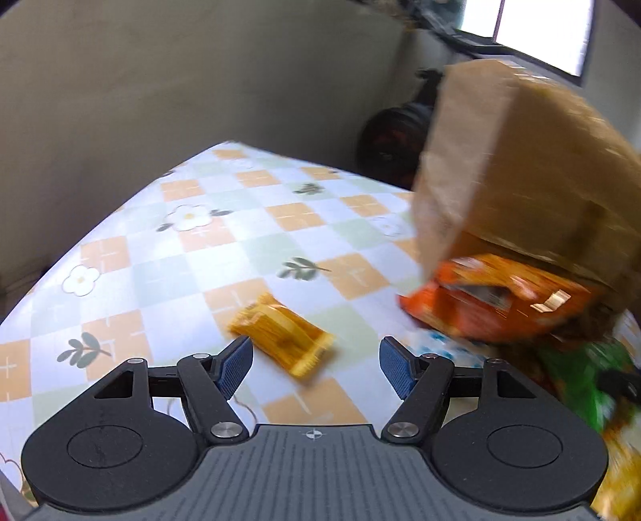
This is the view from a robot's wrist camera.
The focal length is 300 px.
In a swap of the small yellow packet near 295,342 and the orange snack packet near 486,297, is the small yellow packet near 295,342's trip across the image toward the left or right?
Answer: right
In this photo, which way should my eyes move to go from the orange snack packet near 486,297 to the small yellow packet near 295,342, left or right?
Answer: left
